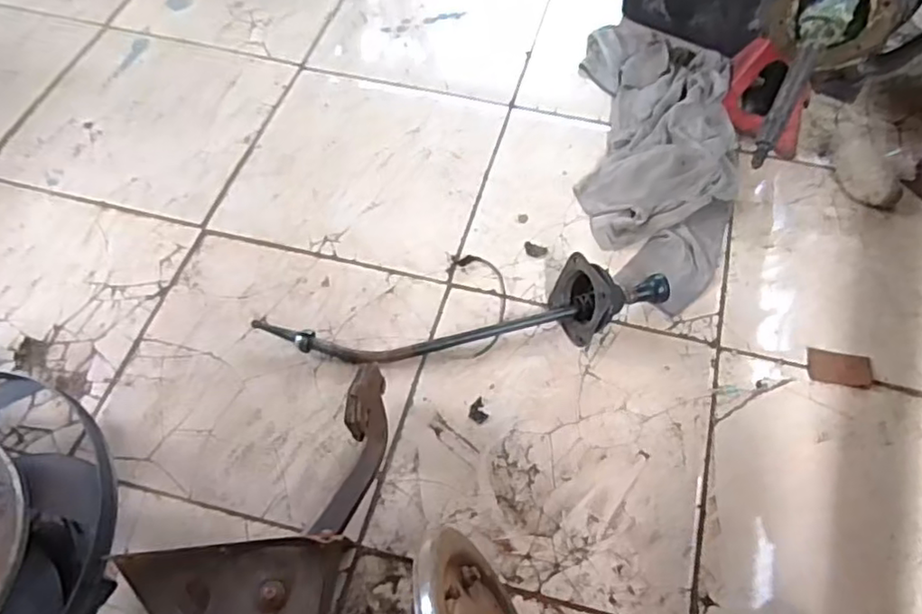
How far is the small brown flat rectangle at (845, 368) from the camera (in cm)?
88.7
